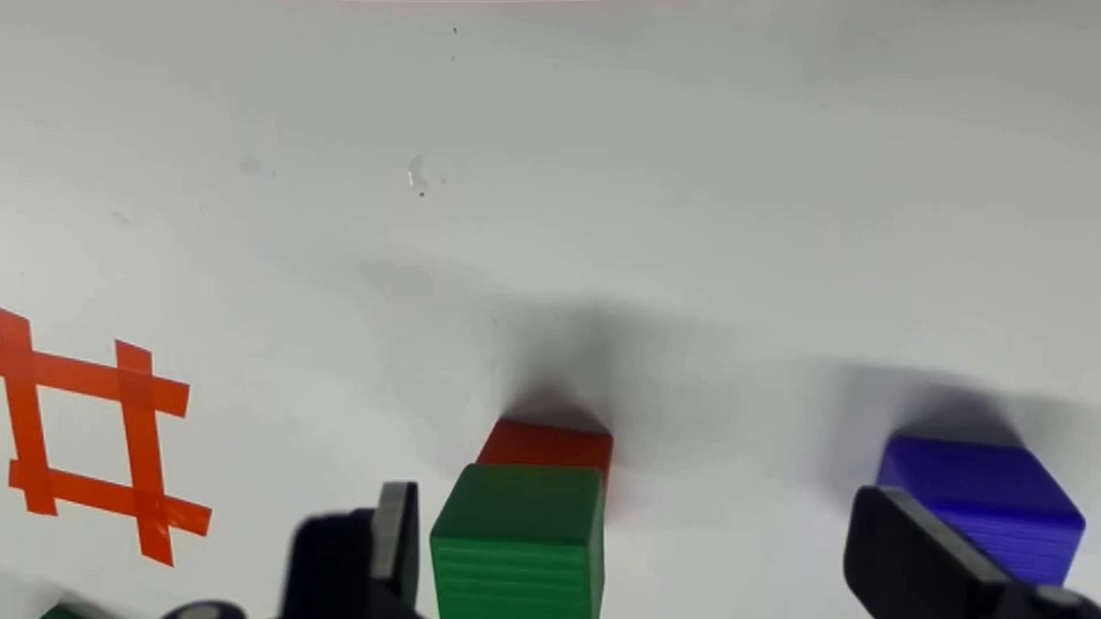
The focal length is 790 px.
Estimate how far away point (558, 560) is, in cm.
23.8
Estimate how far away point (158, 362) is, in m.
0.367
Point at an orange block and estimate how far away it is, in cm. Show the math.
Location: (520, 442)
Edges: (488, 439), (611, 460)
Apparent span = sqrt((611 - 488)^2 + (460 - 439)^2) = 125 px
Actual span ≈ 5.0 cm
Distance = focal length * actual span / apparent span = 790 * 5.0 / 125 = 31.6 cm
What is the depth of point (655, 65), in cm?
26.8
